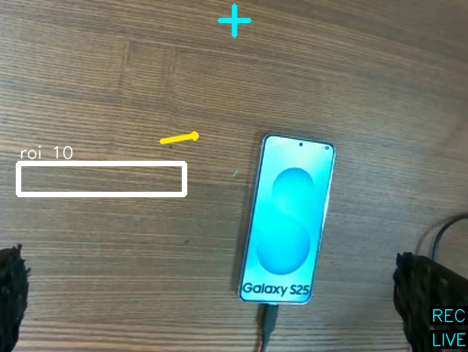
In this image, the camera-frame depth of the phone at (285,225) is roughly 34.4 centimetres.
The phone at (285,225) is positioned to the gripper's right.
